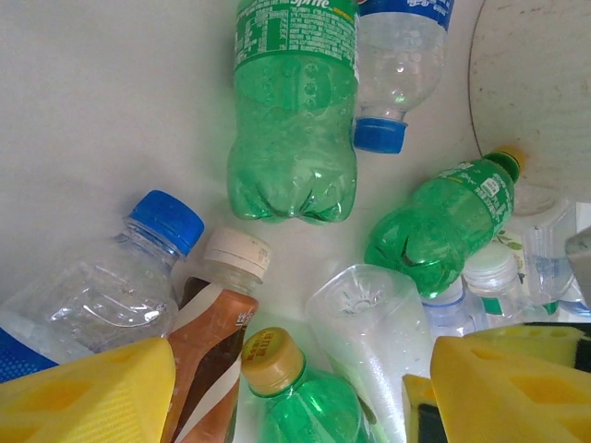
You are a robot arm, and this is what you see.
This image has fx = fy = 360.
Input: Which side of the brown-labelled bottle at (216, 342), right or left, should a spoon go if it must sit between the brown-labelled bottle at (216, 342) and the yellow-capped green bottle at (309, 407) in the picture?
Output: right
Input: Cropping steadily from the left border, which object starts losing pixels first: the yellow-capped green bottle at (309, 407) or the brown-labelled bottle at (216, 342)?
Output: the brown-labelled bottle
